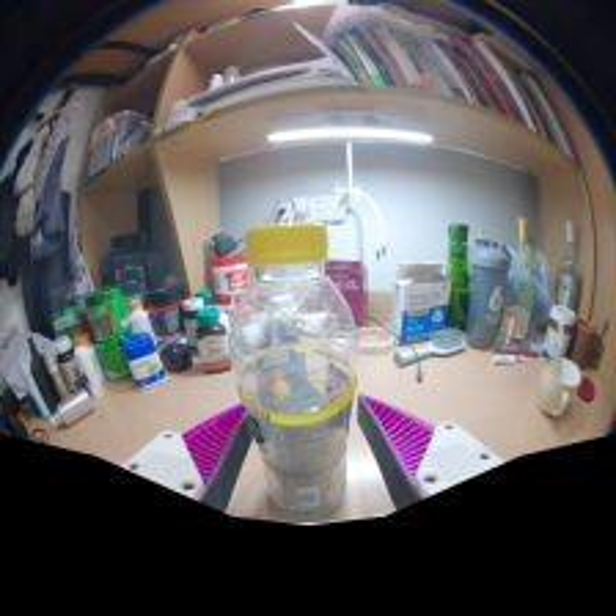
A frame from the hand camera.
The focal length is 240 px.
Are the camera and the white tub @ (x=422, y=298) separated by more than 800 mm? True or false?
False.
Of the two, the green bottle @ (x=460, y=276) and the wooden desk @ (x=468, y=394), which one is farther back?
The green bottle.
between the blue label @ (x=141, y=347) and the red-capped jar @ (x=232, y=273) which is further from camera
The red-capped jar.
